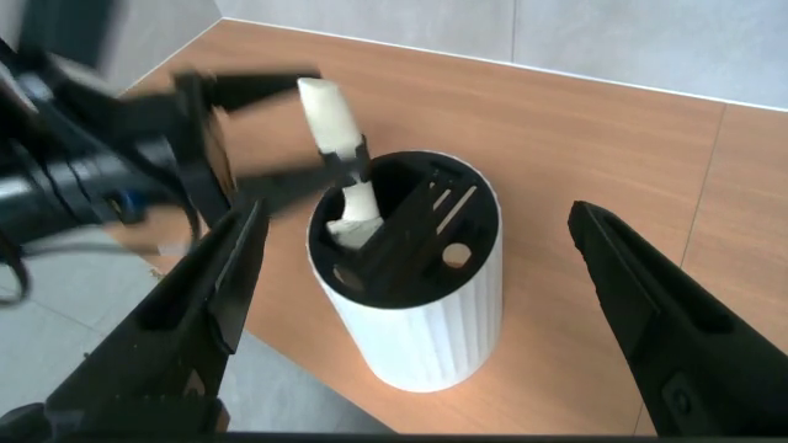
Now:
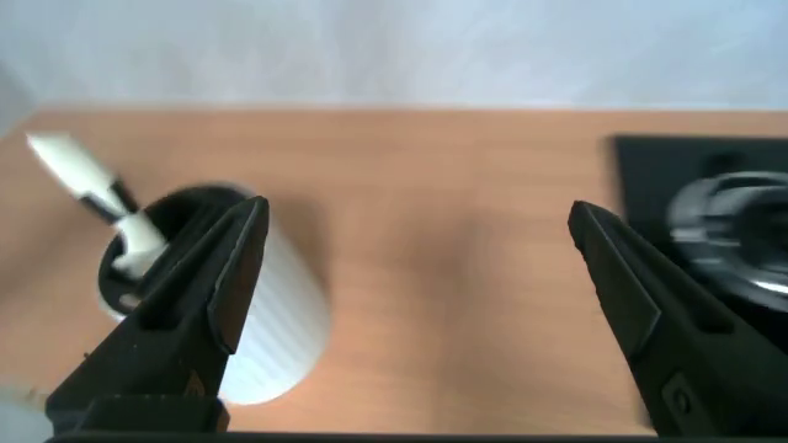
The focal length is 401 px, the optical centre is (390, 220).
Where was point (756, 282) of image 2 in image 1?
out of view
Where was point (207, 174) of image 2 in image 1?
[375, 112]
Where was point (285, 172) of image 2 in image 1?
[460, 130]
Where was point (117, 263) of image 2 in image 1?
[330, 228]
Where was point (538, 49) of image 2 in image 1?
out of view
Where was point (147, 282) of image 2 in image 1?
[363, 255]
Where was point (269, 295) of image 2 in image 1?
[480, 304]
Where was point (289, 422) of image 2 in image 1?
[443, 422]
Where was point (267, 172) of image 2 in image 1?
[441, 126]
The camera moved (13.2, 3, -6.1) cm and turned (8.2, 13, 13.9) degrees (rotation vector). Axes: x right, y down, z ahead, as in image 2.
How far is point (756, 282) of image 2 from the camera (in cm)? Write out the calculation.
Same point in image 1: out of view, so can't triangulate
Depth by eye ≈ 44.7 cm
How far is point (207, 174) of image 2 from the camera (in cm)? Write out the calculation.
Same point in image 1: (375, 112)
Lens distortion: small
With the camera's turn undone = (375, 112) rotated by (-8.2, -13, -13.9) degrees = (265, 186)
Parallax in x = 265 - 207 = 58 px
Pixels from centre = 265 - 390 = -125 px
Depth = (focal length · move right - pixels from centre · move ahead) / parallax = (401 · 13.2 - (-125) · (-6.1)) / 58 = (5293.2 - 762.5) / 58 = 4530.7 / 58 = 78.1 cm
